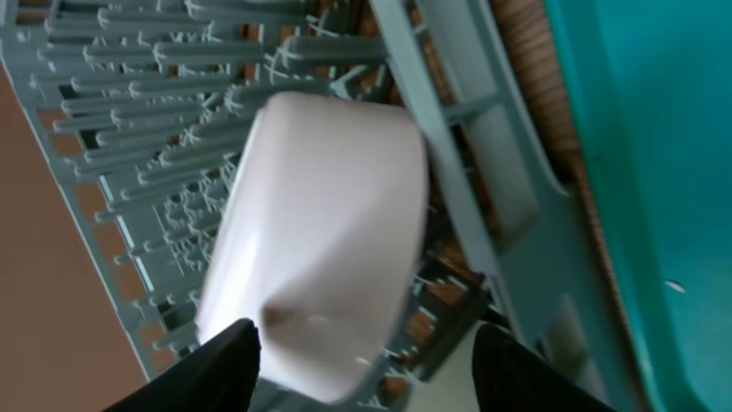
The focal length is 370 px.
From the hand camera, give the teal tray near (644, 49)'s vertical offset from the gripper centerline. In meters, please. A rough figure will do.
=> 0.06 m up.
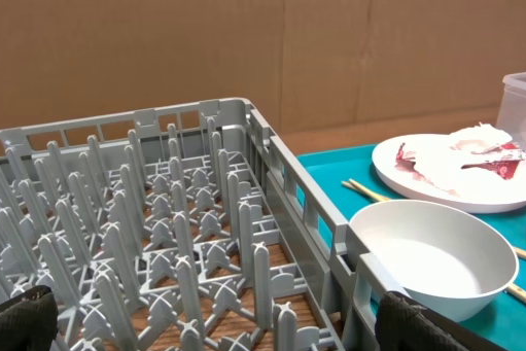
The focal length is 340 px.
From the hand camera, give the teal tray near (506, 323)'s vertical offset from the gripper centerline. In meters, please. A rough figure will do.
=> 0.13 m down.
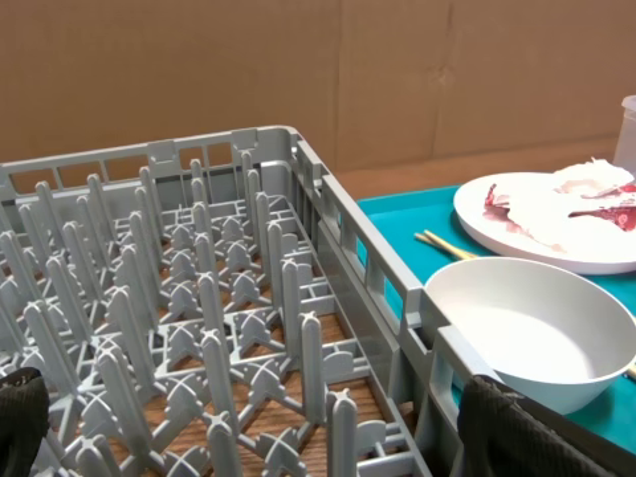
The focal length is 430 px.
From the hand camera, give the teal tray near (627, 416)'s vertical offset from the gripper centerline. In meters, please. A rough figure will do.
=> 0.13 m down.
